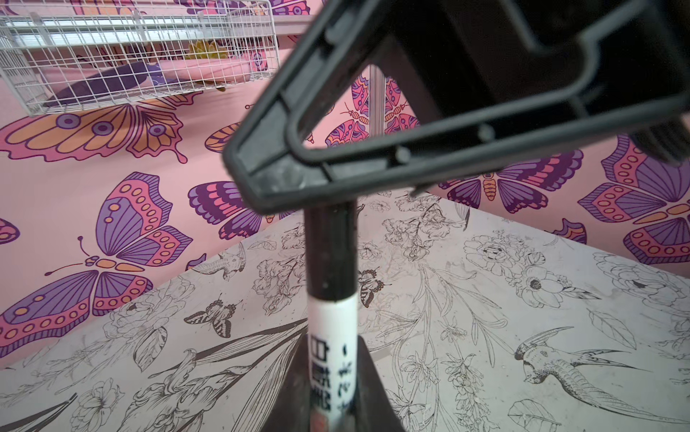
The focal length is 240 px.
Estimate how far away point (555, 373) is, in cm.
30.2
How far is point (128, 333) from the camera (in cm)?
40.0
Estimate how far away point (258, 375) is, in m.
0.330
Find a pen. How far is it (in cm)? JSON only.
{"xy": [331, 317], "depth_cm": 6.0}
